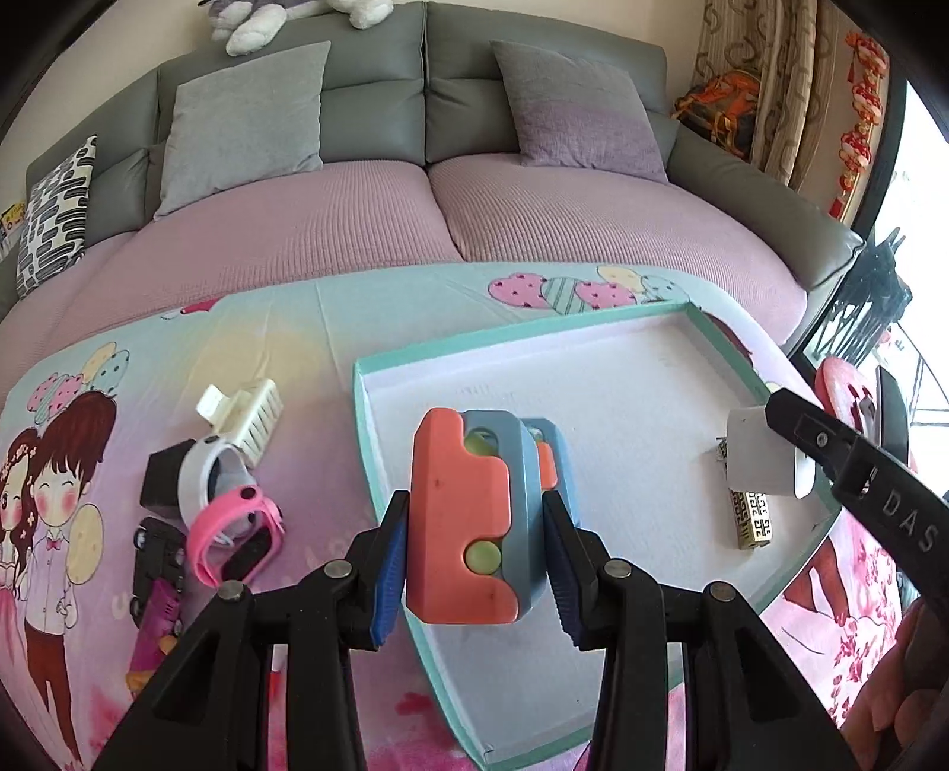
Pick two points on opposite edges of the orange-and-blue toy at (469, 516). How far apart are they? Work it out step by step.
True size ≈ 4.0 cm
Edges: (409, 514), (542, 520)
Size in pixels = √((542 − 409)² + (520 − 514)²) = 133 px
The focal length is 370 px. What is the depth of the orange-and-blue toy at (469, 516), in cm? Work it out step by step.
Depth = focal length × true size ÷ size in pixels = 370 × 4.0 ÷ 133 = 11.1 cm
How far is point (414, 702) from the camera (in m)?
0.128
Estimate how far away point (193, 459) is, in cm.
15.0
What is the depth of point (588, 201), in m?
0.493
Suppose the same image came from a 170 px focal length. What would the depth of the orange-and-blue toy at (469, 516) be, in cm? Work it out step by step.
Depth = focal length × true size ÷ size in pixels = 170 × 4.0 ÷ 133 = 5.1 cm
